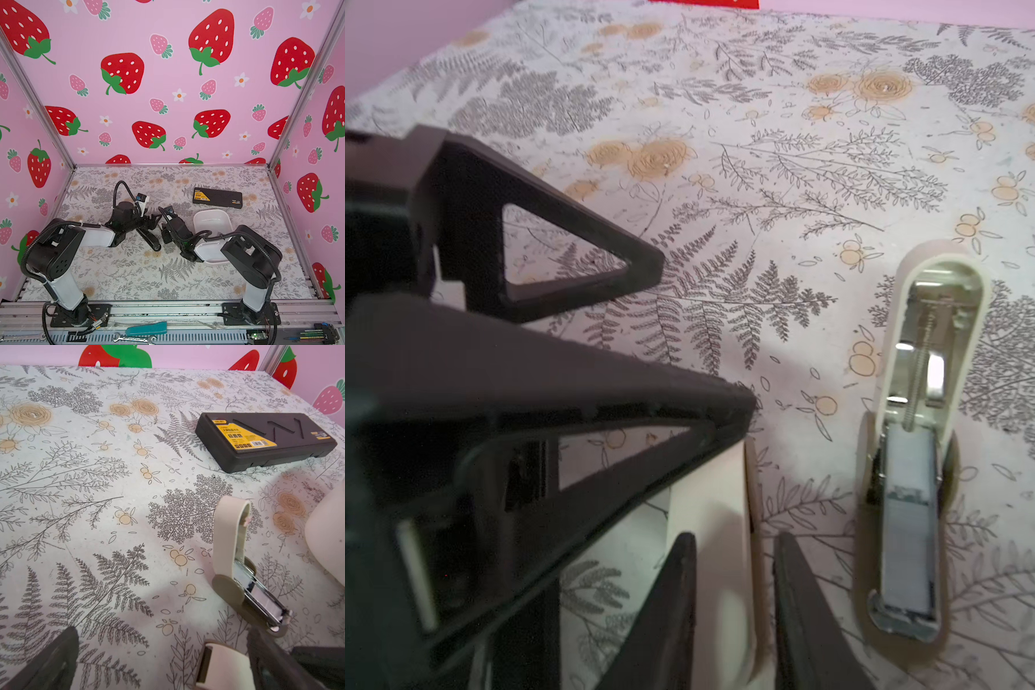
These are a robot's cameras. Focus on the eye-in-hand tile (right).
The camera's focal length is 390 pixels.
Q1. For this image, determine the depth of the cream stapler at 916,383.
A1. 12.2cm

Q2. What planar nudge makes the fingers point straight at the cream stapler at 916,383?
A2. 5.9cm to the right, 2.0cm up

